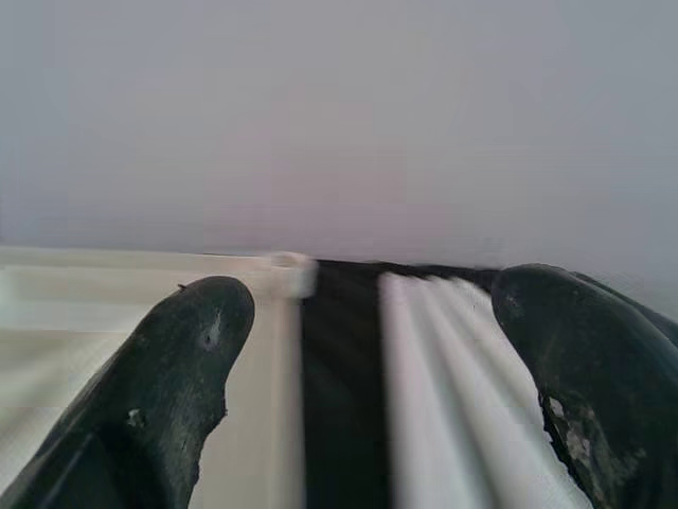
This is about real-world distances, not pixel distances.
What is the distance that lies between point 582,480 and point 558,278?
1.42 inches

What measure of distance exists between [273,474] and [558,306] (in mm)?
237

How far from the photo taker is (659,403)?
6.0 cm

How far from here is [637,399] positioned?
62 millimetres

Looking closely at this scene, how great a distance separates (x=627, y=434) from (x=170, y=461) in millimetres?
67

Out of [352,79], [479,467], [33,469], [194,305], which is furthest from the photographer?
[352,79]

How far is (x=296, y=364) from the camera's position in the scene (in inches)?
14.82

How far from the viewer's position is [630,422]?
6.2 cm

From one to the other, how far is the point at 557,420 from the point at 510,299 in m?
0.026

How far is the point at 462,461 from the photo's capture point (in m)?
0.271

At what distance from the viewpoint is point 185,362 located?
6.9 centimetres

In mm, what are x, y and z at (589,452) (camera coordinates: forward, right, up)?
(69, 40, -33)

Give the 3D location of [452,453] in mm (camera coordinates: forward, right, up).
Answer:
(278, 74, -132)

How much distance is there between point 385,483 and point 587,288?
232mm

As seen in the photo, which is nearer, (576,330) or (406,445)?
(576,330)

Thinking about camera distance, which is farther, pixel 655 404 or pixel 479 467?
pixel 479 467

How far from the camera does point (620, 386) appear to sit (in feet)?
0.209

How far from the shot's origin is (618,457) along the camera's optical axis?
0.207 feet

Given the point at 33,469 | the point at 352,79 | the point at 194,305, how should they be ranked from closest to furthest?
the point at 33,469 → the point at 194,305 → the point at 352,79

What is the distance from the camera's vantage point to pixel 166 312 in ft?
0.254

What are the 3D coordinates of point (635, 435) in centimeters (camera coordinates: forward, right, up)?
(6.1, 4.2, -2.7)

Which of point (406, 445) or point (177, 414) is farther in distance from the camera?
point (406, 445)
